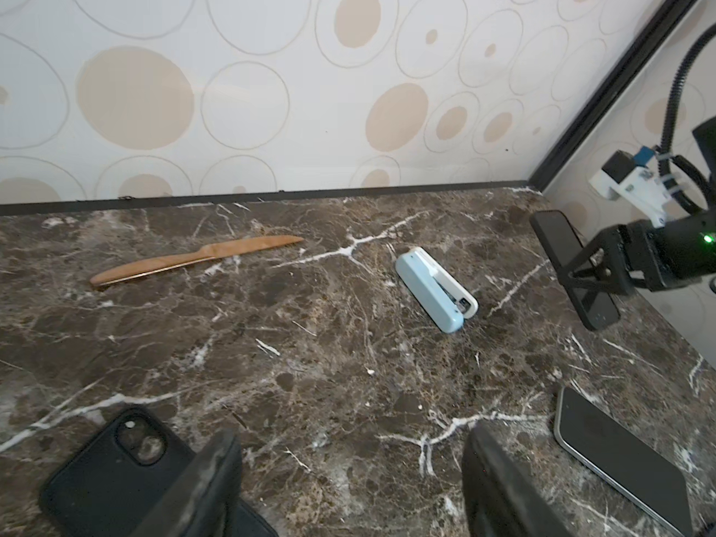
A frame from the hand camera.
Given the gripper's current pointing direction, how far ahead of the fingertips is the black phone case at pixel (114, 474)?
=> 9.8 centimetres
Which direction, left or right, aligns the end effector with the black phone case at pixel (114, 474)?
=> Left
